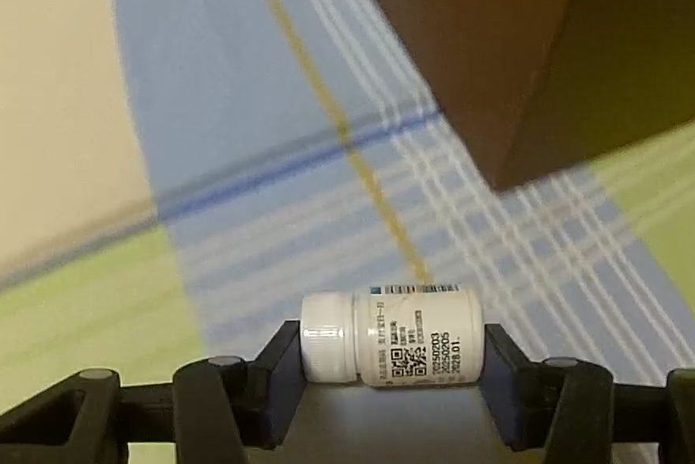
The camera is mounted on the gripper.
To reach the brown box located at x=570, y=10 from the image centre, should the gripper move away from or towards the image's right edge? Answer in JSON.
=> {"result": "towards"}
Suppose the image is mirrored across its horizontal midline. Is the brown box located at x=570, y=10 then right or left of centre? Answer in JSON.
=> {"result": "right"}
